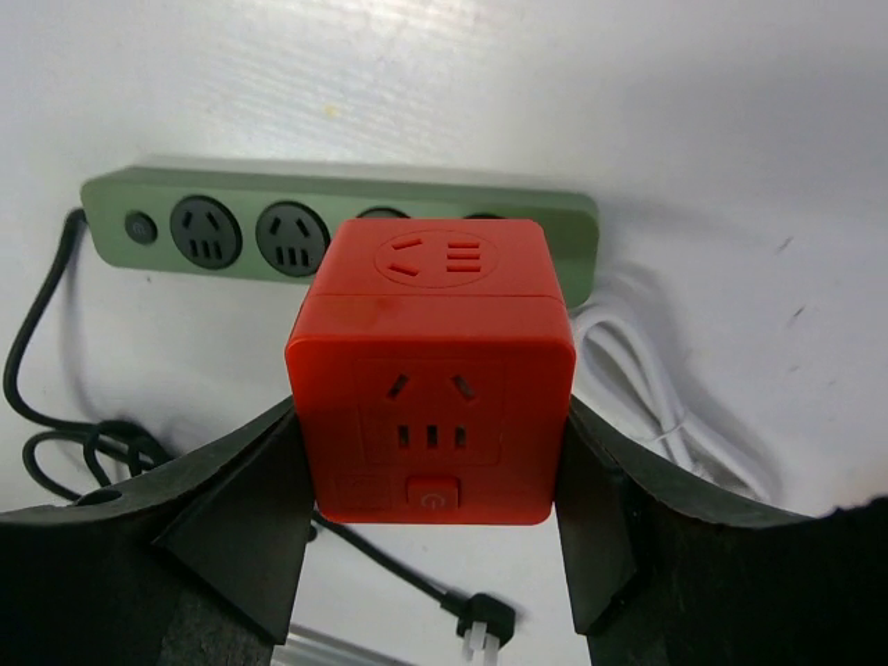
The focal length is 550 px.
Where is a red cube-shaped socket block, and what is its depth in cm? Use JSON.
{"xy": [430, 347], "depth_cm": 10.6}
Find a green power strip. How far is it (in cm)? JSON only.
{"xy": [201, 222], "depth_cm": 25.5}
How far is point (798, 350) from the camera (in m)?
0.261
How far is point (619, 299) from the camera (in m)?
0.264
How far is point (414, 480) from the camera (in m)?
0.126
